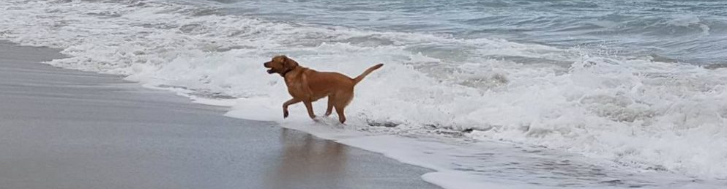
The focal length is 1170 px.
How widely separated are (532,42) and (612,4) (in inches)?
256

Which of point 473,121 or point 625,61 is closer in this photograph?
point 473,121

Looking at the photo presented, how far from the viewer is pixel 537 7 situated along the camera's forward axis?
1934 centimetres

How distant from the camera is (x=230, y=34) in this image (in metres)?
14.8

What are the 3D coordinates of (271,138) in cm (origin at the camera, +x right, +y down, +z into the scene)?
(-59, 29, 767)

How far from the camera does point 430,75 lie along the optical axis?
1018 centimetres

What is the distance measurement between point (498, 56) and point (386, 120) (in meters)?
3.43

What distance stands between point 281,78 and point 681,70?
3597 mm

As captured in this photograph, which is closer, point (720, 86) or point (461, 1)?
point (720, 86)

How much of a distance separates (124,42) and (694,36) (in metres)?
6.75

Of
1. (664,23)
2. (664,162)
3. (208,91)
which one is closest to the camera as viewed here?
(664,162)

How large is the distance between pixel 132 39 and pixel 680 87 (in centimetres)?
735

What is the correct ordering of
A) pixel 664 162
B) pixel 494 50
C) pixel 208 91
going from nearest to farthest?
pixel 664 162, pixel 208 91, pixel 494 50

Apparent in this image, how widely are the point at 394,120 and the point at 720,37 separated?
665cm

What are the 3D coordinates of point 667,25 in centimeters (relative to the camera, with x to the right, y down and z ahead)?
(397, -91, 1507)

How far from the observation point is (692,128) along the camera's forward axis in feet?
24.9

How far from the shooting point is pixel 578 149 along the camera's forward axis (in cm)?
734

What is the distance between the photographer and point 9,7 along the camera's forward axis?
65.5 ft

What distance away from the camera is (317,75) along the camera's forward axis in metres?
8.33

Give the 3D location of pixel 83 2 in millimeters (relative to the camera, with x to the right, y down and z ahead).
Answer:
(-4983, -1638, 21568)

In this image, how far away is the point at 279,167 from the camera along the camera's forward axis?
662 cm

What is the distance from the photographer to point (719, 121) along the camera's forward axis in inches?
299

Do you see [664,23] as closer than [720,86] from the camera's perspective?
No
